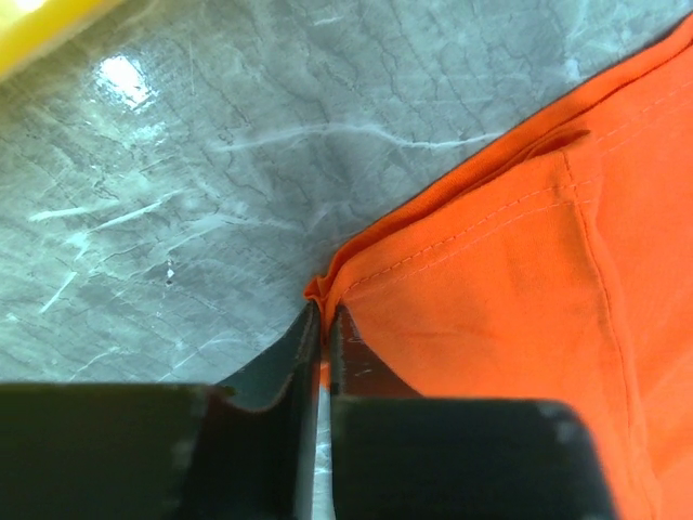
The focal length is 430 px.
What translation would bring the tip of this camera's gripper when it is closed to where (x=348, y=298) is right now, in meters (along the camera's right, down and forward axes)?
(0.007, -0.005, 0.001)

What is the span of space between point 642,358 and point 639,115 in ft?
0.398

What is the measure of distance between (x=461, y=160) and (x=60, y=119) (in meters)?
0.110

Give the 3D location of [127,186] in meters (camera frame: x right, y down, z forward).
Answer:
(-0.060, -0.021, 0.117)

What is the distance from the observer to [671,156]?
13.8 cm

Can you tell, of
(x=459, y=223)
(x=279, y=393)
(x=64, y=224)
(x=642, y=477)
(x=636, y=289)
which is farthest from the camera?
(x=642, y=477)

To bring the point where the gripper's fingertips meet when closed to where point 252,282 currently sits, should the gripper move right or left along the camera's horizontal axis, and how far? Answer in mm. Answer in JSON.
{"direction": "left", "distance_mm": 25}

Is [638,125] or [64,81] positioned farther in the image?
[638,125]

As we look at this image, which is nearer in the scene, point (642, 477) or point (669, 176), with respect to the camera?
point (669, 176)

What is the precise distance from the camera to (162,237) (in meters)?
0.127

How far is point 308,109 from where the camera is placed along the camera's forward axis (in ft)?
0.373

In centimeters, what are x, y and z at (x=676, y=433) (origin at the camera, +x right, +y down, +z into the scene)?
(18.4, 9.5, 23.3)

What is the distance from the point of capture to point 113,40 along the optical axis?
0.098 m

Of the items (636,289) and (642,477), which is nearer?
(636,289)

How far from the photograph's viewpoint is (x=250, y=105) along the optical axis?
4.36 inches

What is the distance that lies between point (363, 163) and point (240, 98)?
38 mm

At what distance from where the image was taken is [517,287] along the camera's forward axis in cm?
16.0

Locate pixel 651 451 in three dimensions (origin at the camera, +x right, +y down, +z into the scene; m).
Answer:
(0.173, 0.107, 0.237)

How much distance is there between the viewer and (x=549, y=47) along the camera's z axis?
0.115 m

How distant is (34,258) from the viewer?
4.87 inches

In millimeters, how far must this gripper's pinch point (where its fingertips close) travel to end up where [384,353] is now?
33

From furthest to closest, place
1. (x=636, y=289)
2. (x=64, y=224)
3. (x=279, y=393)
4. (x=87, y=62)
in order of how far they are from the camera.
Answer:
(x=636, y=289) → (x=64, y=224) → (x=87, y=62) → (x=279, y=393)

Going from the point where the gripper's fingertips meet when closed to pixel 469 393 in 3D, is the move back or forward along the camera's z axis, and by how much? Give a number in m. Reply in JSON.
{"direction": "forward", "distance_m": 0.038}

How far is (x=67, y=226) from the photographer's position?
0.120 meters

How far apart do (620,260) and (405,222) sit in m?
0.091

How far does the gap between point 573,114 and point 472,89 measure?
34 millimetres

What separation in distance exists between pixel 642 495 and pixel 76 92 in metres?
0.345
